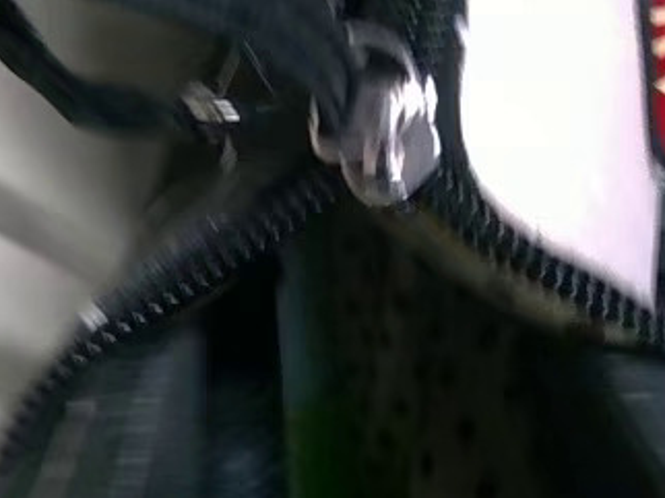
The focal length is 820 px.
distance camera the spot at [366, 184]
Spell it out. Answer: eight centimetres
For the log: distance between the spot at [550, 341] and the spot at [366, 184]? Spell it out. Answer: two centimetres
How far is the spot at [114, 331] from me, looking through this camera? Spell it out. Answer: seven centimetres
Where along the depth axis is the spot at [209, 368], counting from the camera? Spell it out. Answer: seven centimetres
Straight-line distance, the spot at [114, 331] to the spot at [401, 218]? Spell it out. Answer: three centimetres
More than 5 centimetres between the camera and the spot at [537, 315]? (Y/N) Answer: Y
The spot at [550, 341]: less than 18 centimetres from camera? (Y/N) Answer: Y
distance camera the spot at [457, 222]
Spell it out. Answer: eight centimetres
